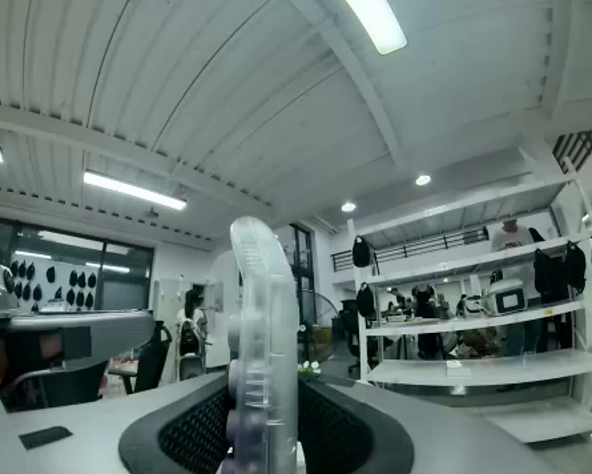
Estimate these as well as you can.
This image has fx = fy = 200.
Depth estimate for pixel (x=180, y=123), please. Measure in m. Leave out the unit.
1.62
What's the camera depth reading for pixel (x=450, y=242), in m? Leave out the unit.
5.94
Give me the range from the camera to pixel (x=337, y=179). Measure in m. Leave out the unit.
2.65
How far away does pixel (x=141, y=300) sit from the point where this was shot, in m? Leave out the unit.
2.88
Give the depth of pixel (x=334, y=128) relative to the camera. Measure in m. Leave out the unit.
1.95
